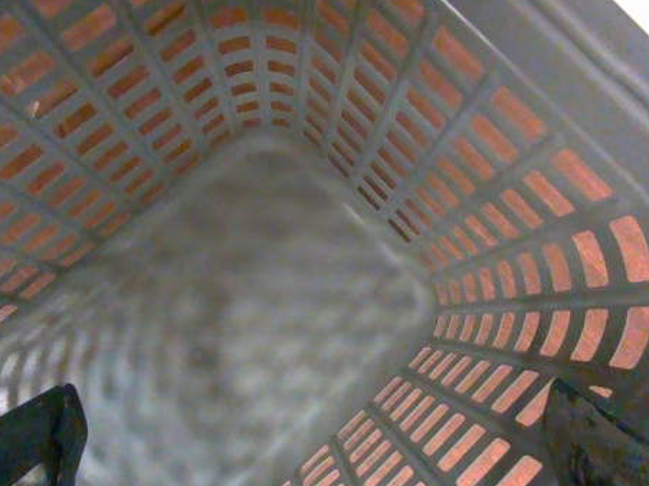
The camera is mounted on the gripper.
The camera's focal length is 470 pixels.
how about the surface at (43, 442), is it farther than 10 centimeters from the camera no
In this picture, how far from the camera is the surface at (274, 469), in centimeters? 35.4 centimeters
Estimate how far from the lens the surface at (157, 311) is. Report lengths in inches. 14.6 inches
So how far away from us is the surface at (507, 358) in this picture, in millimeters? 244 millimeters
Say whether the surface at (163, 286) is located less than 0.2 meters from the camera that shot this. no
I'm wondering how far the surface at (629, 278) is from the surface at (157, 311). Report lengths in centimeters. 31.7 centimeters
